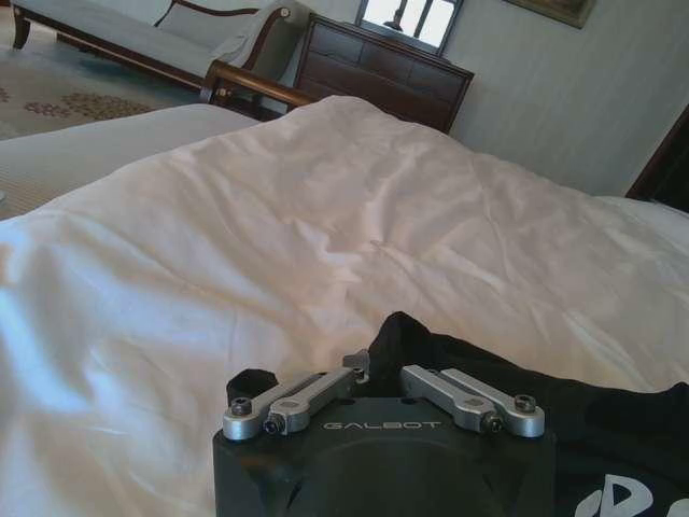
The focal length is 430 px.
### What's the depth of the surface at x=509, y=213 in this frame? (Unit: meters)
Approximately 0.845 m

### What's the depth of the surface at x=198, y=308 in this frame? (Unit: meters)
Approximately 0.298 m

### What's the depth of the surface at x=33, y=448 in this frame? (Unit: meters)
Approximately 0.200 m

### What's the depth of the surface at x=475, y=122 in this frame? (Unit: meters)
Approximately 3.293 m

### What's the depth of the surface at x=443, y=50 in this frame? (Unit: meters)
Approximately 3.106 m

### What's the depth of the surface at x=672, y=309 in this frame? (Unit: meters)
Approximately 0.682 m

